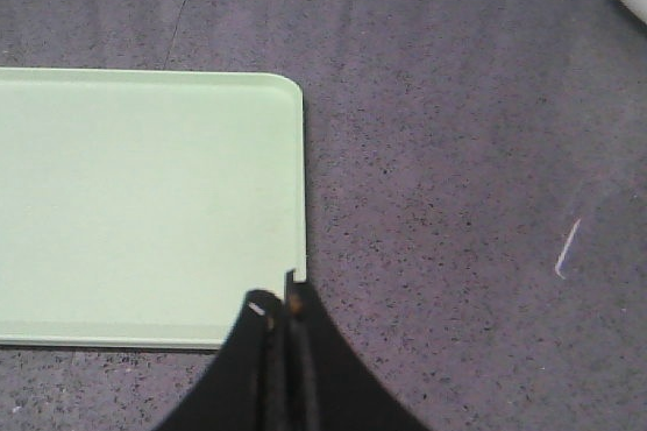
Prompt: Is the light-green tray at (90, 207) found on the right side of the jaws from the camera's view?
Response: Nope.

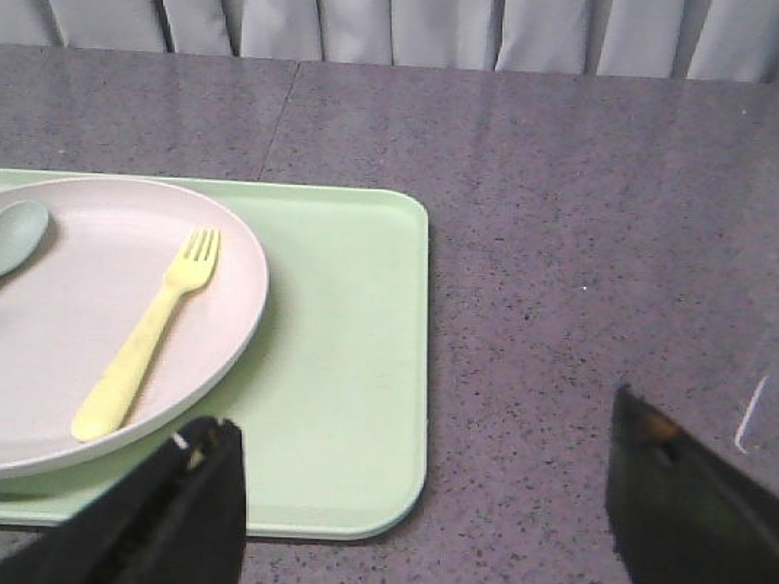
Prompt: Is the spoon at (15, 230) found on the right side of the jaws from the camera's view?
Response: Nope.

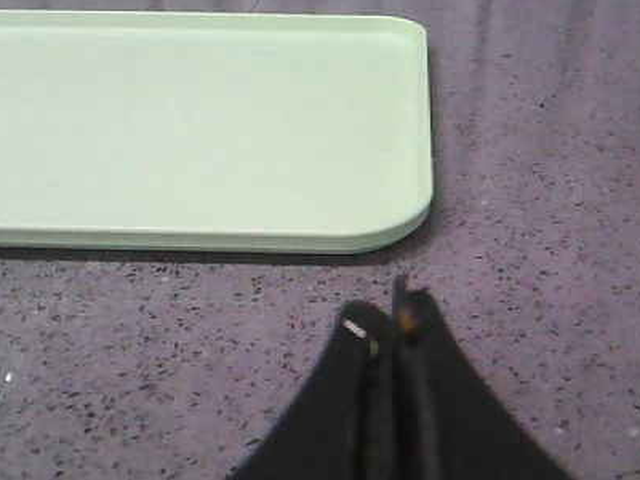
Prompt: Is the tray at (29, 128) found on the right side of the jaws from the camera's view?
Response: Nope.

